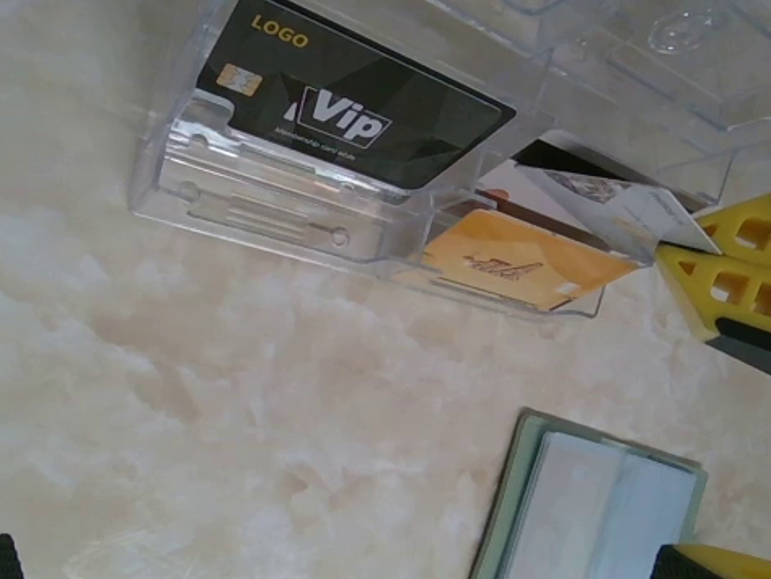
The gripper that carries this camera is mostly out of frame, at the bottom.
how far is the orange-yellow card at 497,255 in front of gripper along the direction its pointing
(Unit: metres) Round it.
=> About 0.17 m.
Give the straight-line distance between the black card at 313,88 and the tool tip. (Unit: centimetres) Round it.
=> Looks like 14 cm.
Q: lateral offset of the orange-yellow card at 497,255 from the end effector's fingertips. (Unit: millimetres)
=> Estimate: 62 mm to the right.
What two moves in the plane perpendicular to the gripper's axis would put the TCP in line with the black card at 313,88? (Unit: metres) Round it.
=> Shift 0.01 m to the left and 0.06 m up.
